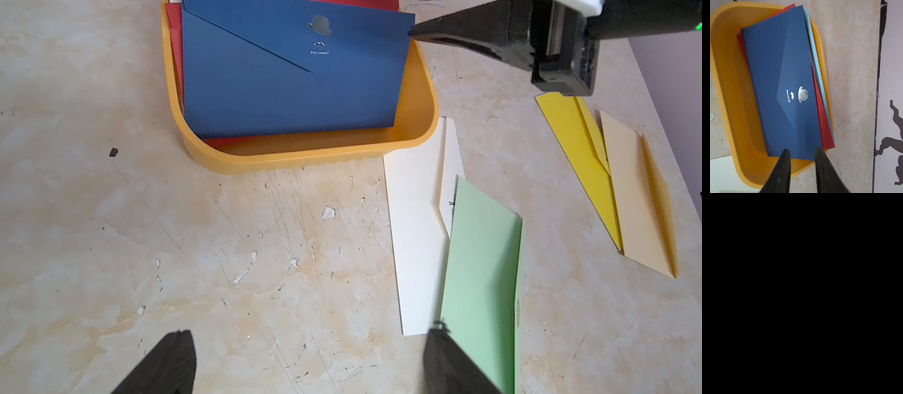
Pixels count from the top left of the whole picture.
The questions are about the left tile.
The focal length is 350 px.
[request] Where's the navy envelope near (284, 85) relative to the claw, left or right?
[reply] Left.
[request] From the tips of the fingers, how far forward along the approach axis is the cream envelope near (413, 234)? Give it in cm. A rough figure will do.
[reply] The cream envelope near (413, 234): 22 centimeters.
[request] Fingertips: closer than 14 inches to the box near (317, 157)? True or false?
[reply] true
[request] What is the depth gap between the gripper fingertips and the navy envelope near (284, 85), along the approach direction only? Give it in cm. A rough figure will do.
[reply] Roughly 22 centimeters ahead of the tips.
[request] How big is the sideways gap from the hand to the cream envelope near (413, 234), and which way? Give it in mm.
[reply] 114 millimeters to the right to line up with the cream envelope near (413, 234).
